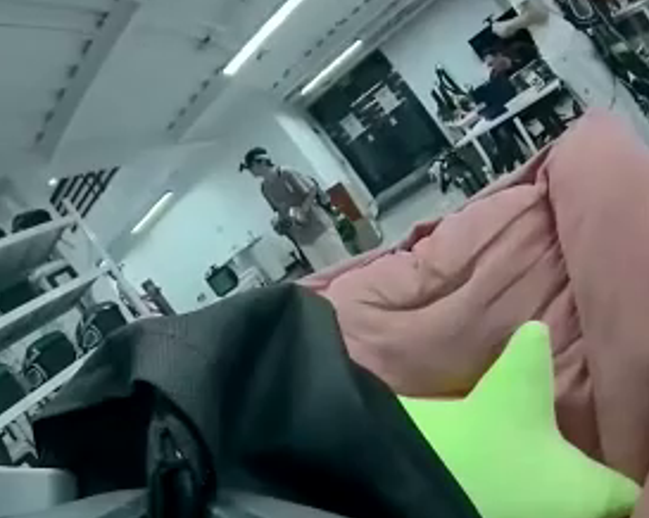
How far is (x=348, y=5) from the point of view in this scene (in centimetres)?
479.0

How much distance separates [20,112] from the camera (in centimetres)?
206.1

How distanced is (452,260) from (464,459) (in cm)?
25.6

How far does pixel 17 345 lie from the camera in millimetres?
1698

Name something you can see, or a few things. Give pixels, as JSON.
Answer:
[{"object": "backpack", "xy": [272, 400]}]

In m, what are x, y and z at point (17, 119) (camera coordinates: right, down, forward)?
(-2.287, -1.242, 2.094)

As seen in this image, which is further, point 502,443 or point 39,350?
point 39,350

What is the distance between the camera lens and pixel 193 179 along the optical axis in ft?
16.08

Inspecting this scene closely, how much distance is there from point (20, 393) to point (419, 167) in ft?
20.57

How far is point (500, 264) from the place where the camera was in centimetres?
48.9

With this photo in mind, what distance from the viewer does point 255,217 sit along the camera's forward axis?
16.378 feet

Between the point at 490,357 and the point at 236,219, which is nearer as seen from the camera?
the point at 490,357

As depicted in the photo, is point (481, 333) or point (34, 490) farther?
point (481, 333)

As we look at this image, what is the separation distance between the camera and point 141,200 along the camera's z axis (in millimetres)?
4759

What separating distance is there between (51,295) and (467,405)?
84.03 inches

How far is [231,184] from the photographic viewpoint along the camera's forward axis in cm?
490.2

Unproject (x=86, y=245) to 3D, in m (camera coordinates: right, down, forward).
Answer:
(-1.591, -0.135, 2.091)

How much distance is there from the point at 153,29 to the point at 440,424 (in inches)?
131.14
